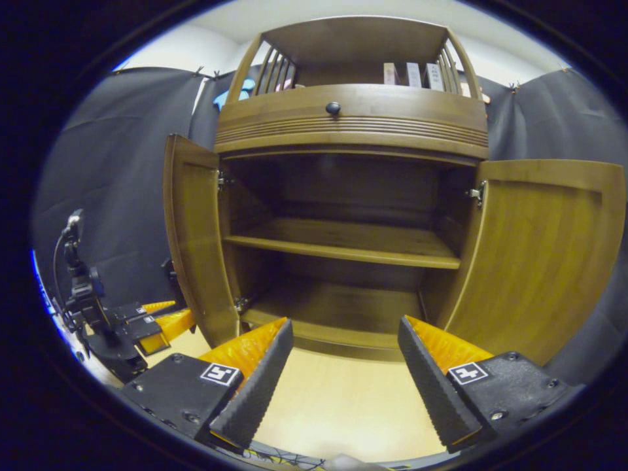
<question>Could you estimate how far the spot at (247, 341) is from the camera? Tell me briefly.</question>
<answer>Looks like 10.9 cm.</answer>
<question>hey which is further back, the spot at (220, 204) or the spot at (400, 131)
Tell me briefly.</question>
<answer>The spot at (220, 204), by depth.</answer>
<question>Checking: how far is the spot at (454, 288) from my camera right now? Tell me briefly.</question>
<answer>Roughly 33.6 cm.</answer>
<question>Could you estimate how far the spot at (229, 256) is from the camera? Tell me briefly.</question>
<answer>About 52.7 cm.</answer>
